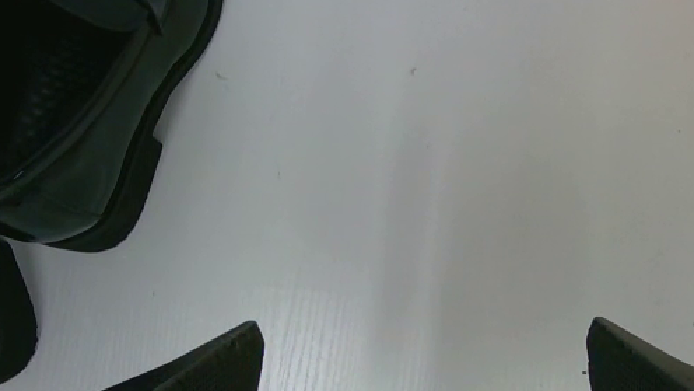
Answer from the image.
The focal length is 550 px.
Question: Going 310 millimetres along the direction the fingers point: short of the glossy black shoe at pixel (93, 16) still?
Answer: No

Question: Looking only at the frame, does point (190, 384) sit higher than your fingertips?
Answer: No

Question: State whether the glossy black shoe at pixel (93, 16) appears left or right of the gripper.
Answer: left

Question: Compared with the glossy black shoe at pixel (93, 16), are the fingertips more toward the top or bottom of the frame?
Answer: Bottom

